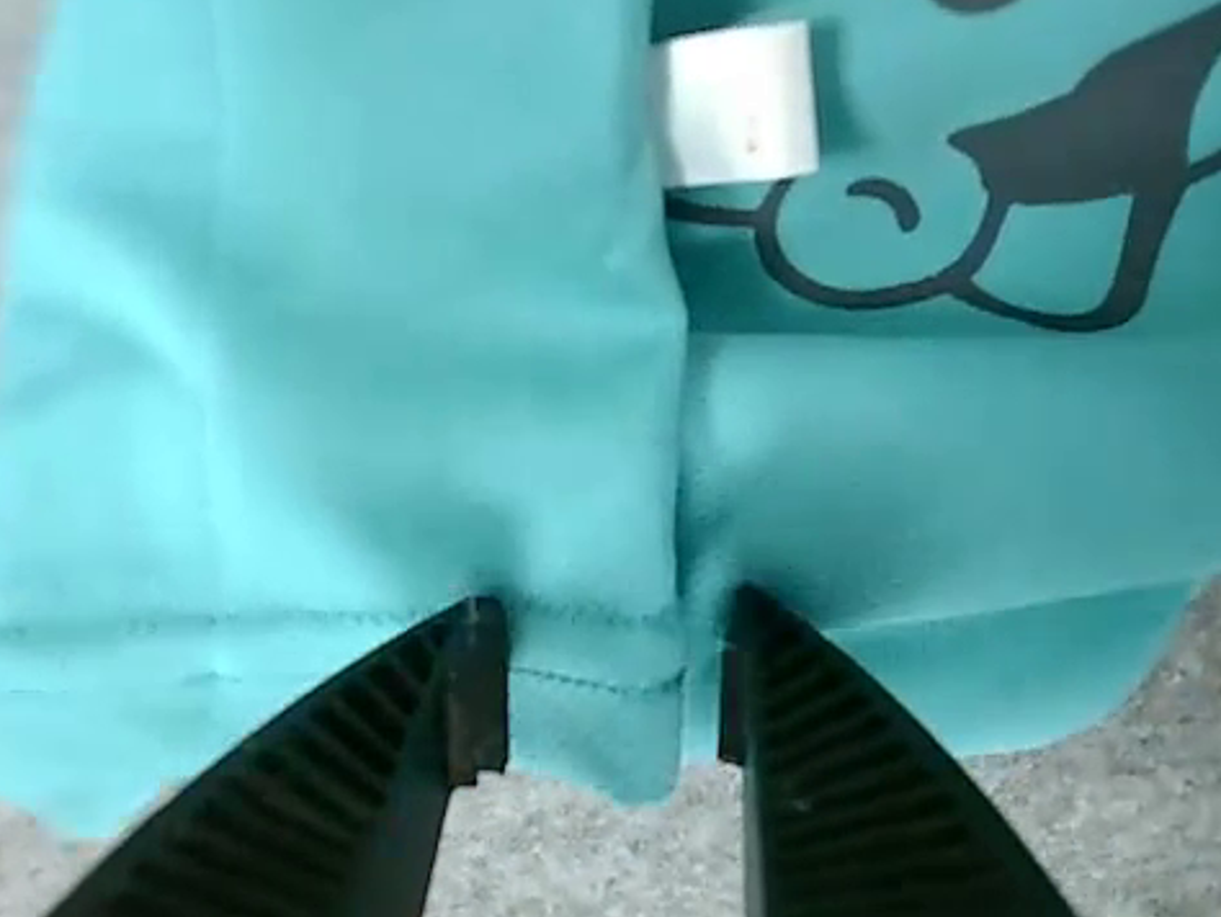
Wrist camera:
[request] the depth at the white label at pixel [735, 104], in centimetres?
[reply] 12 centimetres
